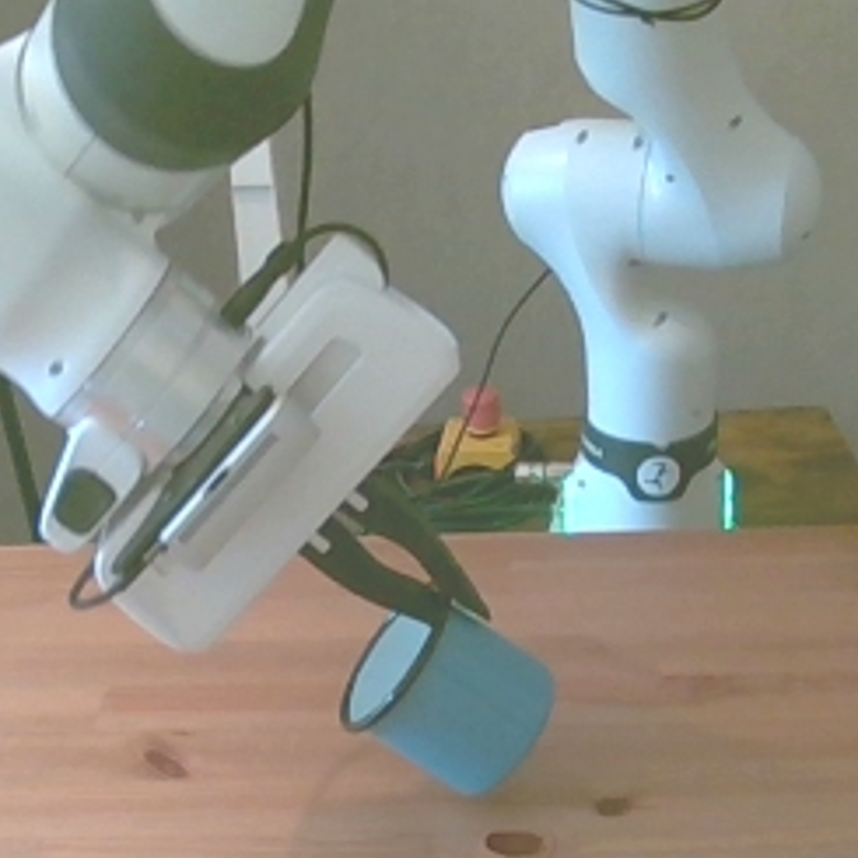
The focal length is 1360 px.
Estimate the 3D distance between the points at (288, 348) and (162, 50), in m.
0.139
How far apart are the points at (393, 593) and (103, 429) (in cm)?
16.4
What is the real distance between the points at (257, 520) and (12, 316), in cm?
14.2
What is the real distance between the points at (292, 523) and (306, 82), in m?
0.195
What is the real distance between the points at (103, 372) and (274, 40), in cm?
15.0
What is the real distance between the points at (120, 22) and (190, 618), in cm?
26.9
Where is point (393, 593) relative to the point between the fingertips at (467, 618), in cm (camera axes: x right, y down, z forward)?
-3.7, -1.2, -2.4
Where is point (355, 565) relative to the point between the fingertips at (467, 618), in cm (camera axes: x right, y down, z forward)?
-5.5, -2.5, -3.3
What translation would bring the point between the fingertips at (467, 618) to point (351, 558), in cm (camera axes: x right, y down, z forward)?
-5.6, -2.8, -3.5
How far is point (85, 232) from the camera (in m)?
0.564
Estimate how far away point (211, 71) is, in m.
0.503
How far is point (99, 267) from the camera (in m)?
0.566
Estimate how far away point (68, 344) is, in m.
0.565
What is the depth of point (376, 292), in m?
0.597
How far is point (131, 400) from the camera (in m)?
0.576
